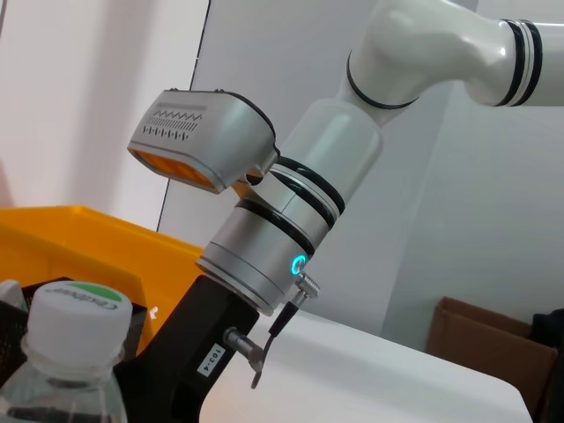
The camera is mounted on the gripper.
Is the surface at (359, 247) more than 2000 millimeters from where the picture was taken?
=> No
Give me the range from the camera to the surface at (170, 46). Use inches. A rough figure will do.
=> 31 inches
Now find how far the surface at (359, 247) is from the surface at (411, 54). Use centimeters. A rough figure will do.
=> 52 centimeters
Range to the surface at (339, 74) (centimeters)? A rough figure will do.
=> 83 centimeters
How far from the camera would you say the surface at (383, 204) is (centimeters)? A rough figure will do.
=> 84 centimeters
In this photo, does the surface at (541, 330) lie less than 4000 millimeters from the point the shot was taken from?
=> Yes
